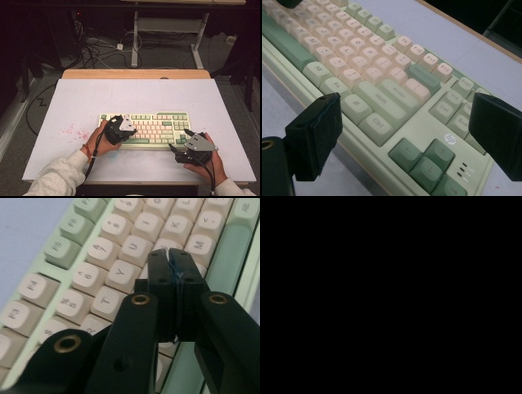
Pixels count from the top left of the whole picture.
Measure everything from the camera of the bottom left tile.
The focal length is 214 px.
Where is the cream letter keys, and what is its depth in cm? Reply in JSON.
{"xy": [134, 250], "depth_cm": 13.3}
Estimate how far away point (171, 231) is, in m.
0.135
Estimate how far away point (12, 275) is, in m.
0.182
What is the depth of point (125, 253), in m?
0.132
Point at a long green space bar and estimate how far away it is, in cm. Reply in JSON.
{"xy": [227, 255], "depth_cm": 12.4}
